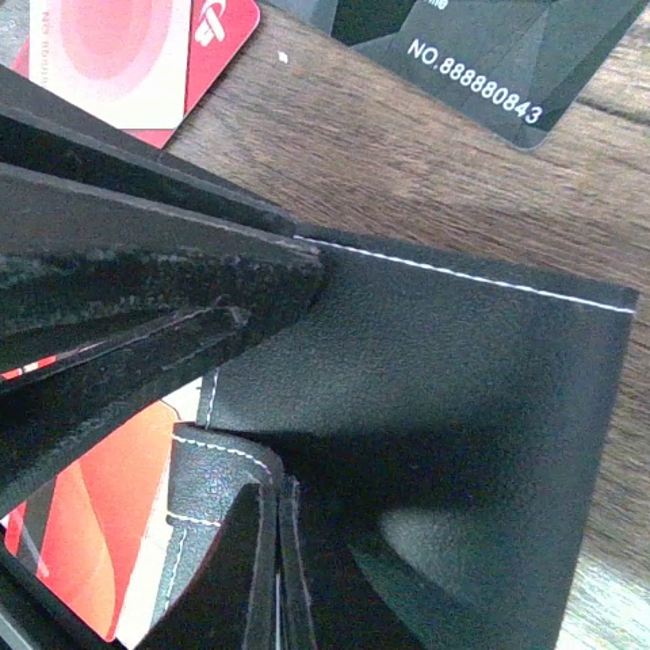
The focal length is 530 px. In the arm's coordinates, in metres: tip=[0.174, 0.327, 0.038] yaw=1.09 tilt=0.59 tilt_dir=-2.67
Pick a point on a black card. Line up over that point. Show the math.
Black card: at (507, 61)
Going straight down, the gripper lands at: (333, 467)
Gap right in the image ≈ 0.033 m
Gap up in the image ≈ 0.080 m
Image right, in the arm's axes = (cos(yaw), sin(yaw)) = (cos(1.09), sin(1.09)) = (0.462, 0.887)
Image up, in the arm's axes = (-sin(yaw), cos(yaw)) = (-0.887, 0.462)
Move = gap right × image right + gap up × image up = 0.033 × (0.462, 0.887) + 0.080 × (-0.887, 0.462) = (-0.056, 0.066) m
Target = tip + move = (0.174, 0.327) + (-0.056, 0.066) = (0.118, 0.393) m
Length of the move = √((-0.056)² + 0.066²) = 0.087 m
Lined up already (within 0.02 m)? 0.087 ≥ 0.02, so no
